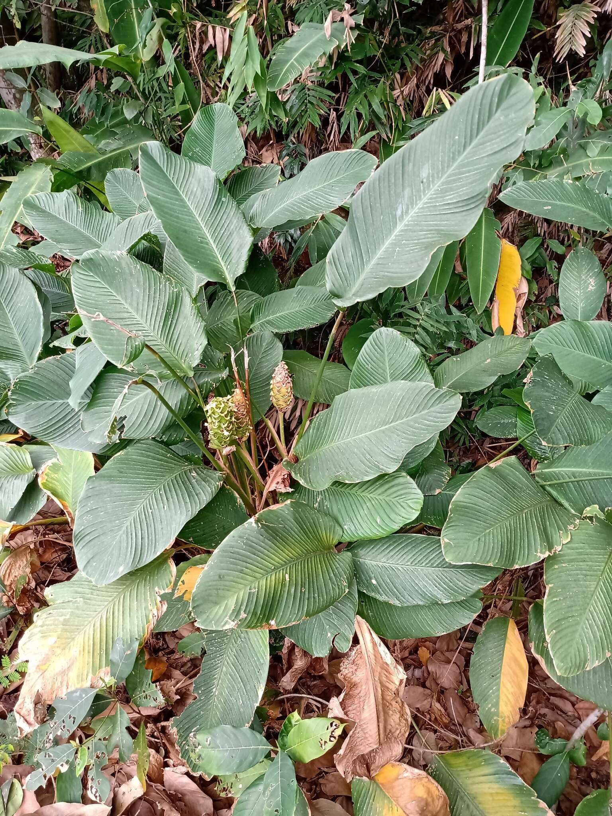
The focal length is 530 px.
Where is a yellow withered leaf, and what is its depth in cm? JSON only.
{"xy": [506, 288], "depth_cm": 122.7}
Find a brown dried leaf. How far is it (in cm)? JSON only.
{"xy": [370, 707], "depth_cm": 84.7}
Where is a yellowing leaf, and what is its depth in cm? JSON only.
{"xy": [499, 675], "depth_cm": 95.7}
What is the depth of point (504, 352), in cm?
101.6
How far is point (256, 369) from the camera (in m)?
1.03
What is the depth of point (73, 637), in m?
0.83
